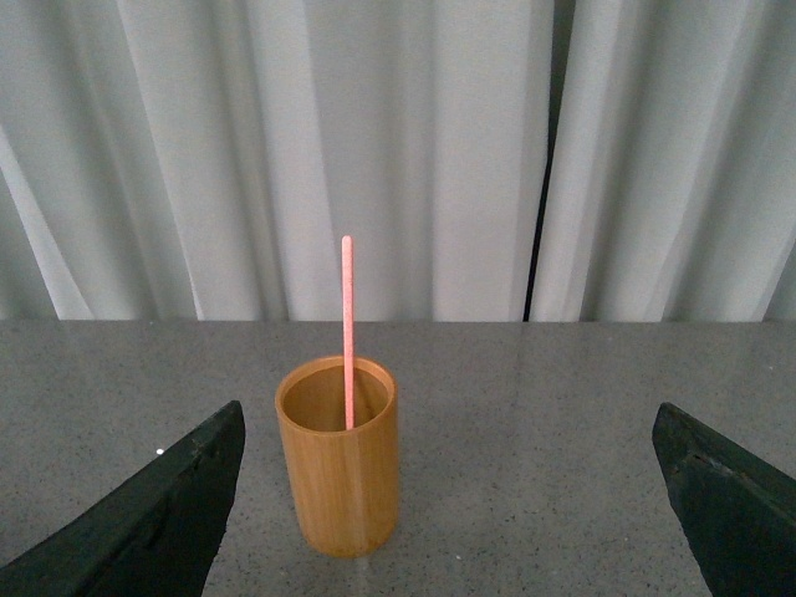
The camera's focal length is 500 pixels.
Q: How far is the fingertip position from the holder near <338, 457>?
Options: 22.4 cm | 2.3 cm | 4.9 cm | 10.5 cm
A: 22.4 cm
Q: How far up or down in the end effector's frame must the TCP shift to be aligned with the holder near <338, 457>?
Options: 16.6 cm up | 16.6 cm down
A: 16.6 cm down
